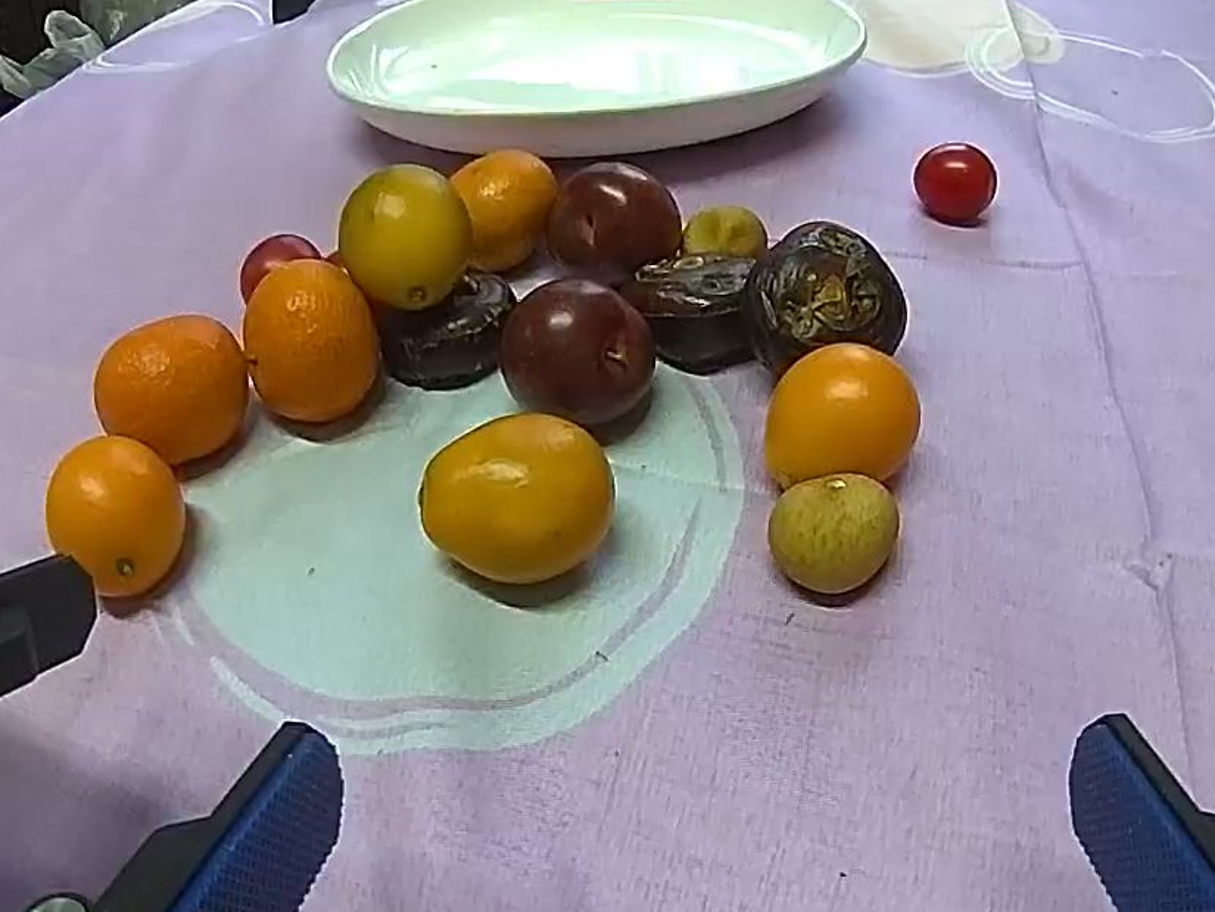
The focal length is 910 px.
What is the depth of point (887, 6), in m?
0.491
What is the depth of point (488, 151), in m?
0.324
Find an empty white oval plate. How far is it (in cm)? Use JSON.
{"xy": [597, 59], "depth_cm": 42.9}
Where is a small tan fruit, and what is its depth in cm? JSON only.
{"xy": [832, 534], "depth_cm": 18.6}
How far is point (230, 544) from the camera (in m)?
0.205
